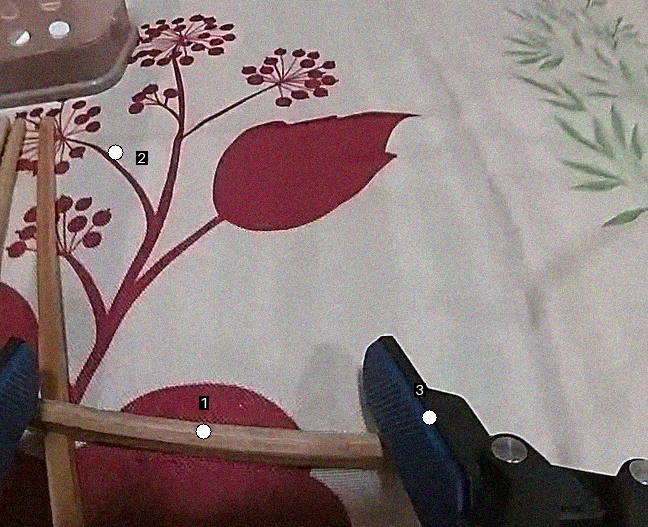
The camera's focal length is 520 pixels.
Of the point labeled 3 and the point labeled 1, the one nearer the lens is the point labeled 3.
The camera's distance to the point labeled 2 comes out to 181 mm.
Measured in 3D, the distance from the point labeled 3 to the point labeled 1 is 53 mm.
